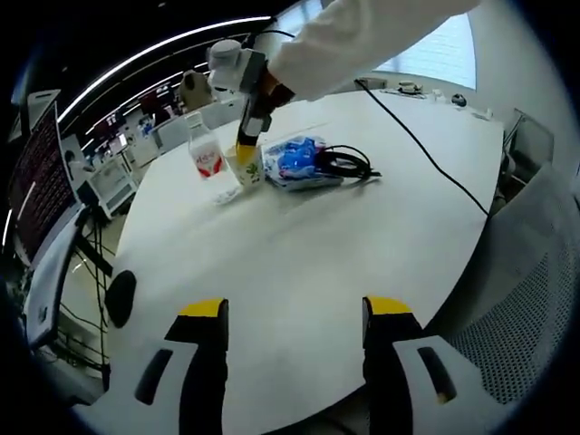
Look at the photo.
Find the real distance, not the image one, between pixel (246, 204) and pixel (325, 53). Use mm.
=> 272 mm
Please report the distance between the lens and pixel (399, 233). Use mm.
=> 227 mm
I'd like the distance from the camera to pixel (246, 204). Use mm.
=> 335 mm
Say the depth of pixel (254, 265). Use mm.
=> 233 mm
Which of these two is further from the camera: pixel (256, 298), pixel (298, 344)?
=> pixel (256, 298)
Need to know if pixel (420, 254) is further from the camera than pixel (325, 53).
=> yep
